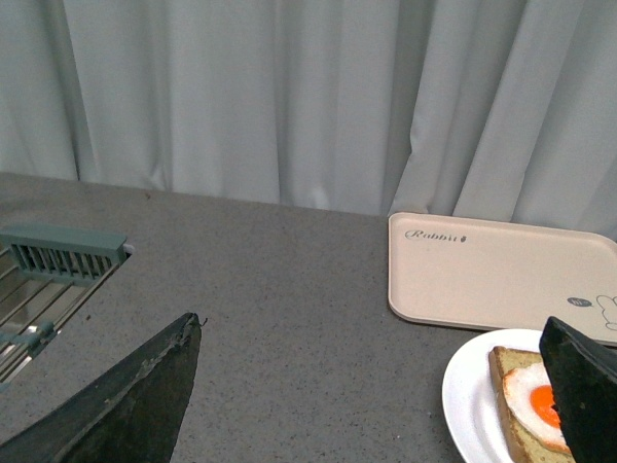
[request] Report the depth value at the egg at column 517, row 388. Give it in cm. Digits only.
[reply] 38.1
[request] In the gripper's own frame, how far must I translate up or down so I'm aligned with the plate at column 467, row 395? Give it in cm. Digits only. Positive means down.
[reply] +24.3
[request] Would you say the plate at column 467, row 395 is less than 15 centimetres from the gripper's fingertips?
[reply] No
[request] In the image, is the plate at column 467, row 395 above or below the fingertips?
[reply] Below
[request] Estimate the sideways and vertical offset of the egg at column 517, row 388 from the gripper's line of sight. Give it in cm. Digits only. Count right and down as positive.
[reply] (+16.6, +23.3)
